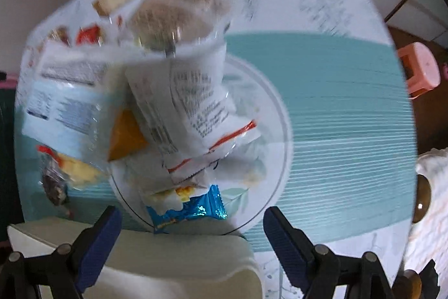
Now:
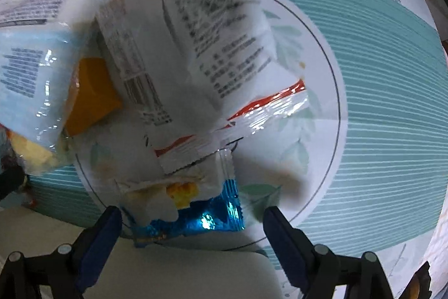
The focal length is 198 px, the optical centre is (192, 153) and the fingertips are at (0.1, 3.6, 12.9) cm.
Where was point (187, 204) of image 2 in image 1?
[188, 198]
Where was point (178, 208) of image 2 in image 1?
[183, 201]
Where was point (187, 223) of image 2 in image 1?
[188, 211]
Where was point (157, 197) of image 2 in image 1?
[170, 196]
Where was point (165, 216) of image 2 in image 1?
[175, 207]
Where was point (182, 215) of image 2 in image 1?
[185, 206]
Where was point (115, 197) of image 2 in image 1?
[140, 199]
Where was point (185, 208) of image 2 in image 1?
[187, 201]
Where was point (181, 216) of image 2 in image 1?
[184, 206]
